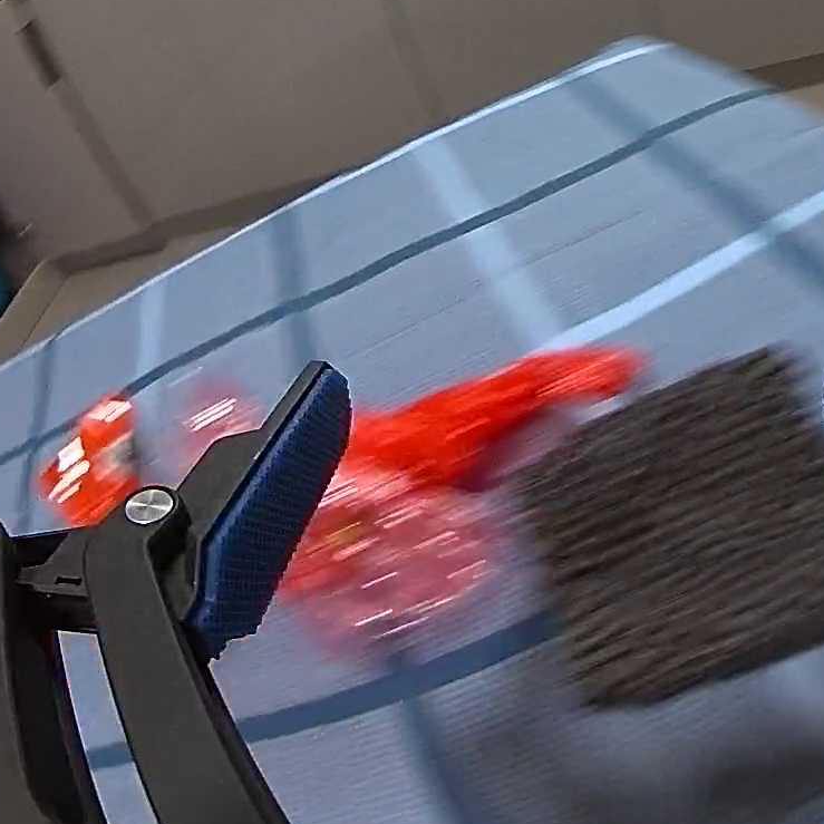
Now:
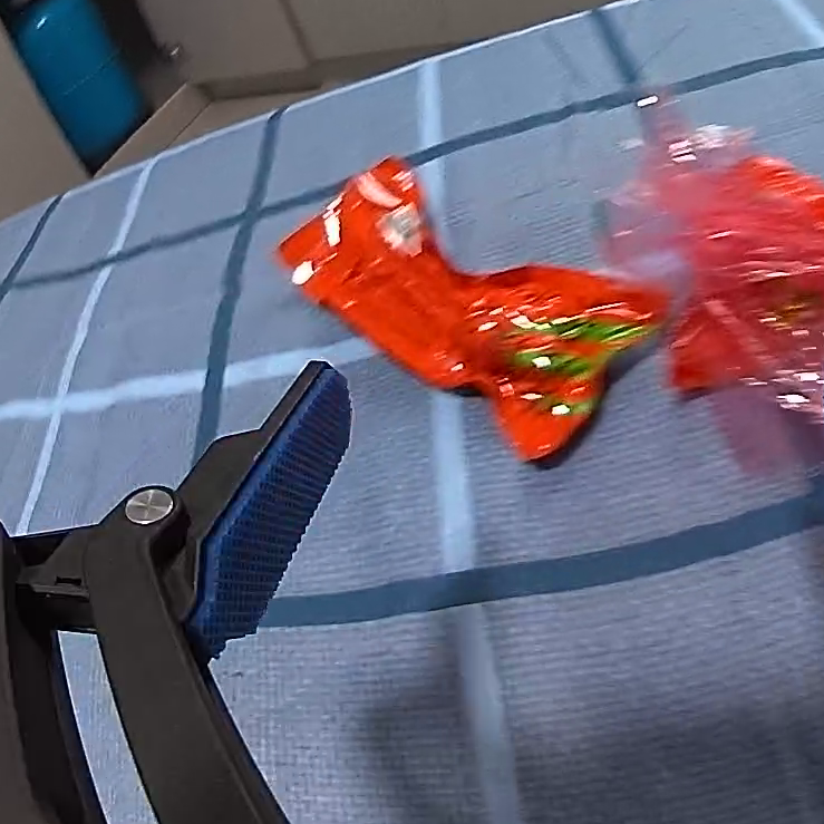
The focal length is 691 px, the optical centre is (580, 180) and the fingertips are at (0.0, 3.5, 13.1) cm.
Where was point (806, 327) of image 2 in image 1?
[346, 547]
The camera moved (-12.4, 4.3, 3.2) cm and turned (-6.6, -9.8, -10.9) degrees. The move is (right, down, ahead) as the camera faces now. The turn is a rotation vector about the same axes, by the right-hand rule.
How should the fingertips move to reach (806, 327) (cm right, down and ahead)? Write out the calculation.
Match in image 1: (346, 547)
Lens distortion: too large to triangulate
Estimated depth ≈ 18.3 cm
Right of the camera ≈ 6.3 cm
Down from the camera ≈ 4.1 cm
Offset = (right, down, depth) - fingertips = (6.3, 4.1, 18.3) - (0.0, 3.5, 13.1) = (6.3, 0.6, 5.2) cm
Between the fingers? no
